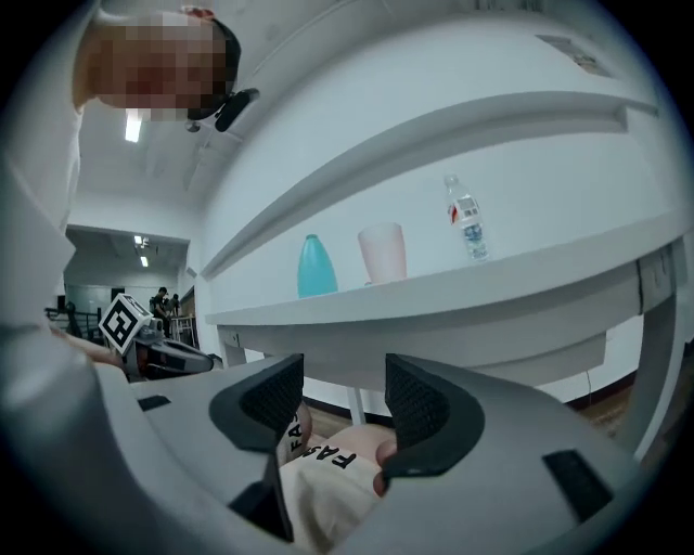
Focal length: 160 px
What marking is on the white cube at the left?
A black-and-white square fiducial marker
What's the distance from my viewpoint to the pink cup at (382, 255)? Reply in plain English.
That's 24.1 cm.
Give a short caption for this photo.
Gripper facing a table with three upright items
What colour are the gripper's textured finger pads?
Black
